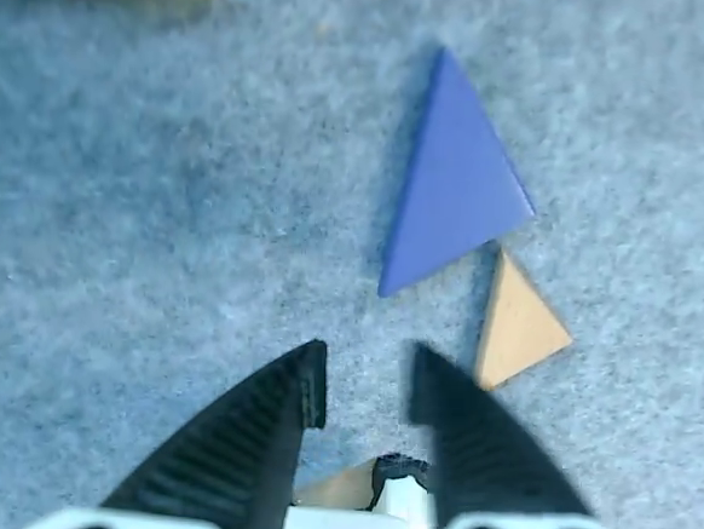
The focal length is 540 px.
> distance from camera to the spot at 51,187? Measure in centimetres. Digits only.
15.3
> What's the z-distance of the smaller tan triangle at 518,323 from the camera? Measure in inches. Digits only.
6.0
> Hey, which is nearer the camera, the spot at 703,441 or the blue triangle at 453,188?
blue triangle at 453,188
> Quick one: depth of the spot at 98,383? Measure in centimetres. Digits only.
18.2
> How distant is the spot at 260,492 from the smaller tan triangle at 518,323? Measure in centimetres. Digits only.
9.3
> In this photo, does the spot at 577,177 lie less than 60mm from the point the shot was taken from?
No
